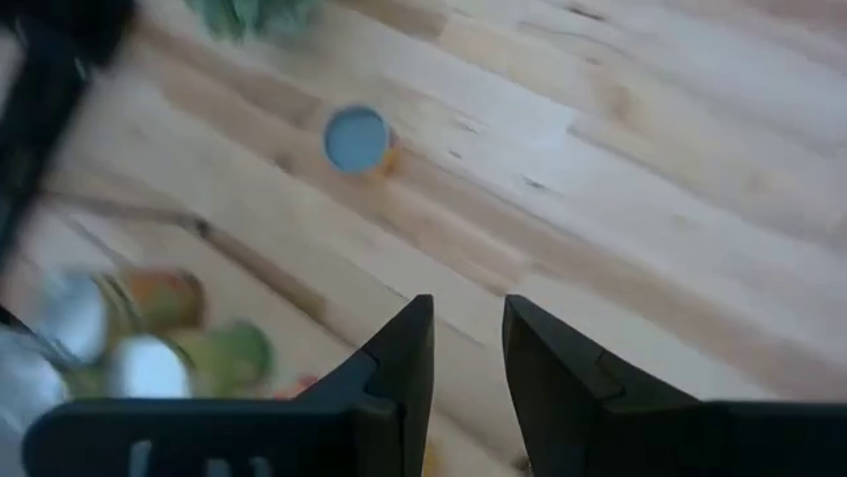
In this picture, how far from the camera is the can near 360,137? about 40.0 centimetres
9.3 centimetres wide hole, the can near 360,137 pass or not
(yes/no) yes
